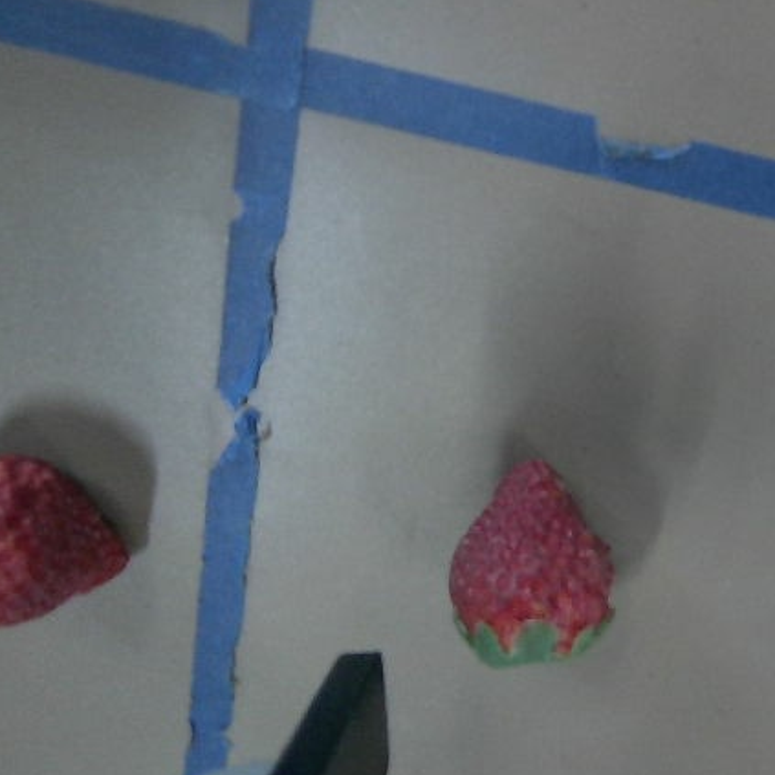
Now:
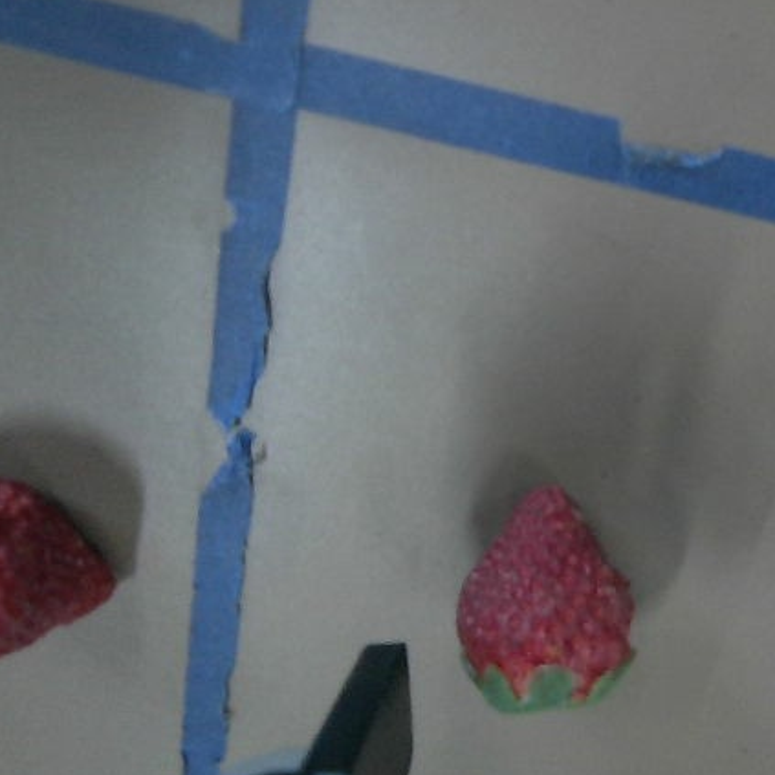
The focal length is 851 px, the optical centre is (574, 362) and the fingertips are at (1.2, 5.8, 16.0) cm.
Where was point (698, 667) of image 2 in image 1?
[675, 627]
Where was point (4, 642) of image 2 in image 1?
[28, 606]
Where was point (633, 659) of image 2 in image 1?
[613, 616]
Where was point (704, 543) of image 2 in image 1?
[680, 511]
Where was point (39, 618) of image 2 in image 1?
[60, 585]
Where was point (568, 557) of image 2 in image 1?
[552, 523]
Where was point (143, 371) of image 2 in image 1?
[157, 354]
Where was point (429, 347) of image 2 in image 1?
[422, 329]
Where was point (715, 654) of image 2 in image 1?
[690, 615]
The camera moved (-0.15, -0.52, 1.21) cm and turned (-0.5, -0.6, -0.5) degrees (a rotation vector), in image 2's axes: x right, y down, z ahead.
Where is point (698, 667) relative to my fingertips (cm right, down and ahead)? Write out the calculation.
Same point in image 1: (675, 627)
Lens distortion: small
With the camera's turn undone = (675, 627) rotated by (0.5, 0.6, 0.5) degrees = (681, 620)
Shift in y = 620 - 667 = -47 px
Pixels from centre = 620 - 362 = 258 px
Depth = (focal length * move down - pixels from centre * move ahead) / shift = (851 * (-0.52) - 258 * 1.21) / (-47) = (-442.52 - 312.18) / (-47) = -754.7 / (-47) = 16.1 cm
Right of the camera = (x - centre x) * depth / focal length = (698 - 574) * 16.1 / 851 = 2.3 cm
Down from the camera = (y - centre y) * depth / focal length = (667 - 362) * 16.1 / 851 = 5.8 cm
Offset = (right, down, depth) - fingertips = (2.3, 5.8, 16.1) - (1.2, 5.8, 16.0) = (1.1, 0.0, 0.1) cm
Would closing now pinch that exact spot? yes
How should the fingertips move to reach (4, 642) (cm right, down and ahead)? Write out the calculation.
Same point in image 1: (28, 606)
Lens distortion: small
With the camera's turn undone = (28, 606) rotated by (0.5, 0.6, 0.5) degrees = (40, 592)
Shift in y = 592 - 642 = -50 px
Pixels from centre = 592 - 362 = 230 px
Depth = (focal length * move down - pixels from centre * move ahead) / shift = (851 * (-0.52) - 230 * 1.21) / (-50) = (-442.52 - 278.3) / (-50) = -720.82 / (-50) = 14.4 cm
Right of the camera = (x - centre x) * depth / focal length = (4 - 574) * 14.4 / 851 = -9.6 cm
Down from the camera = (y - centre y) * depth / focal length = (642 - 362) * 14.4 / 851 = 4.7 cm
Offset = (right, down, depth) - fingertips = (-9.6, 4.7, 14.4) - (1.2, 5.8, 16.0) = (-10.8, -1.1, -1.6) cm
Would closing now pinch that exact spot? no
